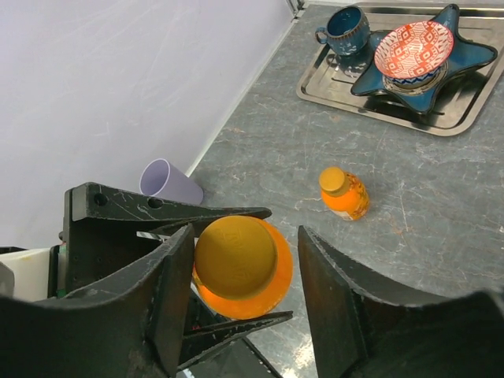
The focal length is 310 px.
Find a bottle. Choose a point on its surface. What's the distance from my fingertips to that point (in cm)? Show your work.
Where the fingertips would meet: pixel (246, 232), depth ≈ 14.9 cm
Bottle: pixel (345, 196), depth ≈ 45.4 cm
Forward = object depth − fingertip depth = 45.4 − 14.9 = 30.5 cm
Right of the fingertips ≈ 14.2 cm
Down from the fingertips ≈ -1.1 cm
Total distance = √(forward² + right² + down²) = √(30.5² + 14.2² + (-1.1)²) = 33.7 cm
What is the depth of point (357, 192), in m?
0.465
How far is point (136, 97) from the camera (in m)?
0.674
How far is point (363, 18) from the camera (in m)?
0.596
